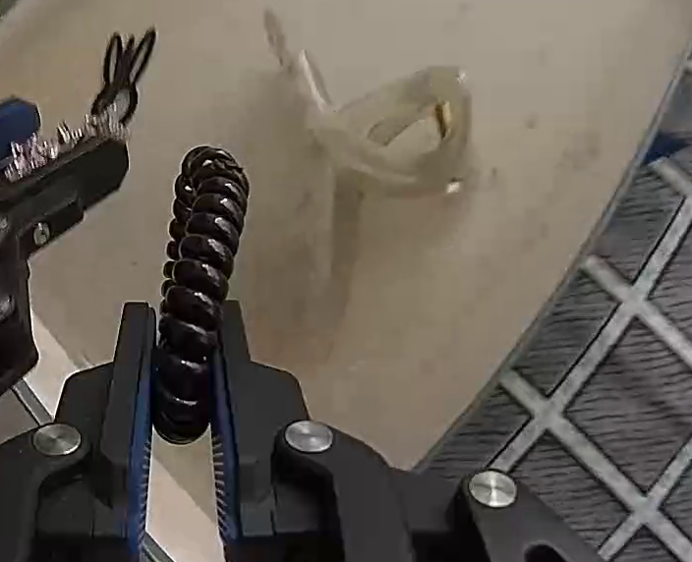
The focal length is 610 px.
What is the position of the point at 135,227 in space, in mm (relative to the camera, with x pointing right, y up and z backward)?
(-68, 17, -186)

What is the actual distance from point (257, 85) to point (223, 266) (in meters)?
0.106

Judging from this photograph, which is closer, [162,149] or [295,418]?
[295,418]

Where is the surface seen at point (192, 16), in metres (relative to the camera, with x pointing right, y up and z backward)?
(-0.054, 0.097, -0.202)

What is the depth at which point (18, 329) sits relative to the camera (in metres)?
0.102

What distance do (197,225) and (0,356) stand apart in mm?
46

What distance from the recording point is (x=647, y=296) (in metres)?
0.159

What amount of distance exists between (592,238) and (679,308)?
4.9cm

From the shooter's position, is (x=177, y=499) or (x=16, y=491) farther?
(x=177, y=499)

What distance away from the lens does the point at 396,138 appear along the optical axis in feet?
0.562

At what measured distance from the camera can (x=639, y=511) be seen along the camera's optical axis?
0.146 m

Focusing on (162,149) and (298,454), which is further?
(162,149)

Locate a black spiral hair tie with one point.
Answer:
[201,277]

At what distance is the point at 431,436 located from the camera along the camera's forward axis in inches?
6.29

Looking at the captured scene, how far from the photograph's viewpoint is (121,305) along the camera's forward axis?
181 millimetres

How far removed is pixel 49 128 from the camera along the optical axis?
7.94 inches

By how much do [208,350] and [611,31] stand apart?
0.161 metres

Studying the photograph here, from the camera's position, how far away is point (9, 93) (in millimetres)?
205
